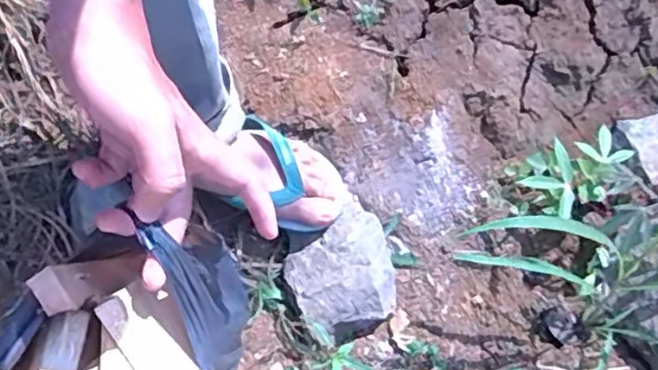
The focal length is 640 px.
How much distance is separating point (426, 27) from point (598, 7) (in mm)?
237

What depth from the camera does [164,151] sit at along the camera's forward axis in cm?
32.0

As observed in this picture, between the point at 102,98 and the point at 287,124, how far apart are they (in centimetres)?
46.0

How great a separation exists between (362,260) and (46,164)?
366mm

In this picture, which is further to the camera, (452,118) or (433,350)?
(452,118)

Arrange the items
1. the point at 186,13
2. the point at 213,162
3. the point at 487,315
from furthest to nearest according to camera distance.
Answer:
the point at 487,315
the point at 186,13
the point at 213,162

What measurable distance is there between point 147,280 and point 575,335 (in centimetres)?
52.9

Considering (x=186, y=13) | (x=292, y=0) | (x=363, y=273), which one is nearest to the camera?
(x=186, y=13)

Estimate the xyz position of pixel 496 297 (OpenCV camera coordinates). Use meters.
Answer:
(0.198, 0.132, 0.753)

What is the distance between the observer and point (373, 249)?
693mm

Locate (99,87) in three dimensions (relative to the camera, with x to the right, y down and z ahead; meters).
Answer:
(-0.111, -0.048, 0.316)

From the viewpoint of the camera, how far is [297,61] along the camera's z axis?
2.578ft

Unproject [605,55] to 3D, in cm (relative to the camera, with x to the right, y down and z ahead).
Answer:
(37.6, -17.6, 84.6)

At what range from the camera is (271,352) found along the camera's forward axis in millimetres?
677

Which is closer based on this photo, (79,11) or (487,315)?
(79,11)

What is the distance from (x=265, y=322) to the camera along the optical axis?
693 mm

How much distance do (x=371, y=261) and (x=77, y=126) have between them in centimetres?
36.0

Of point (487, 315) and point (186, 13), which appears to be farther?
point (487, 315)

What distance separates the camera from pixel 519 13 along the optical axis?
841 millimetres

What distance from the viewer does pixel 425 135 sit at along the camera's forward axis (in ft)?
2.624

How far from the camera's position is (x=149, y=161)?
31.9 centimetres

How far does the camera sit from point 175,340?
1.425ft

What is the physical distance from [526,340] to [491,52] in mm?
369
